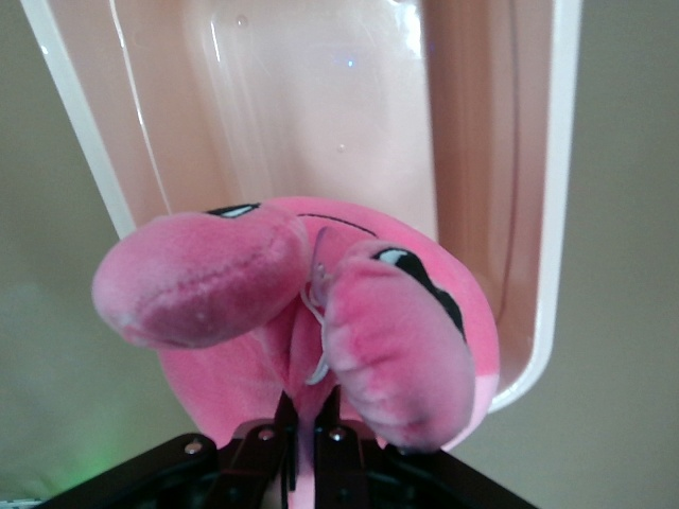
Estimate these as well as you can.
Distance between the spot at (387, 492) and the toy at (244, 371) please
6.2 cm.
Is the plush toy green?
No, the plush toy is pink.
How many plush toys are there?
There is one plush toy.
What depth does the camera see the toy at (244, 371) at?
14.2 cm.
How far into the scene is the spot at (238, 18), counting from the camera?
29.5 cm.
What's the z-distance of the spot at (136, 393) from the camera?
46.6 cm.
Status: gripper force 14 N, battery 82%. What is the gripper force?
14 N
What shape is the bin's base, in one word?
Rectangular
